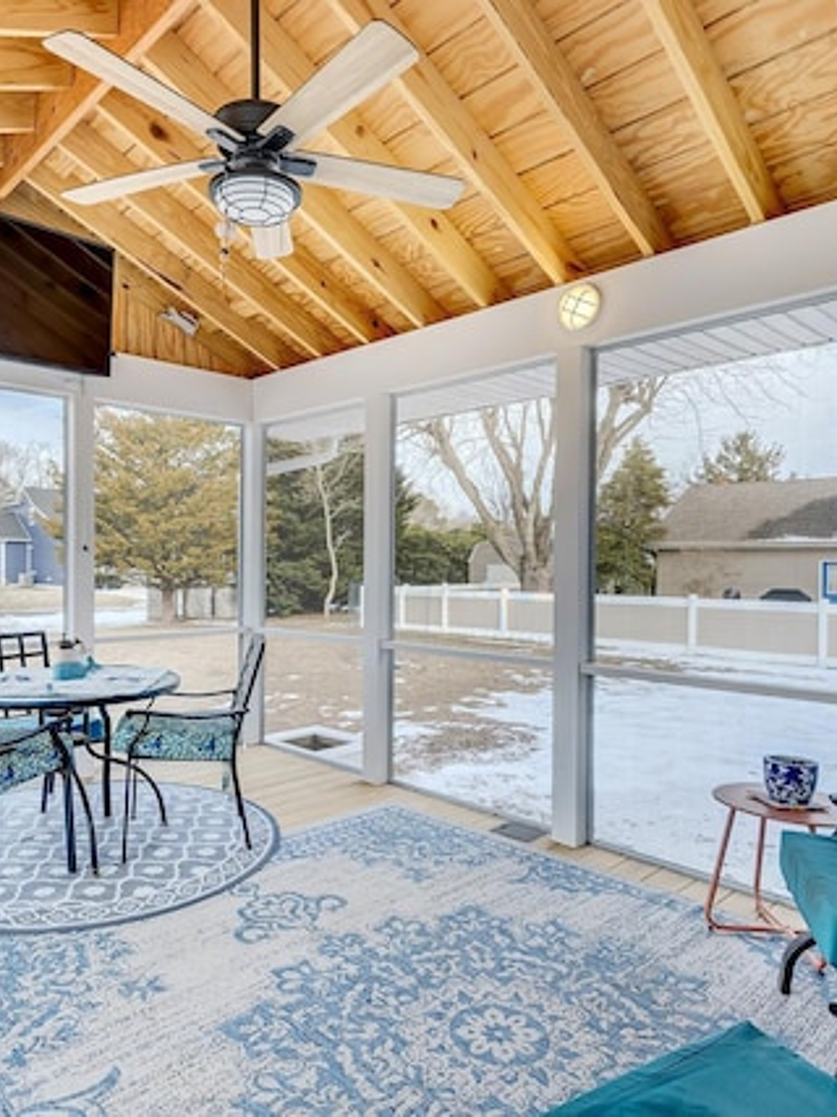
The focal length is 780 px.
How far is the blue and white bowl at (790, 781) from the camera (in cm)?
270.1
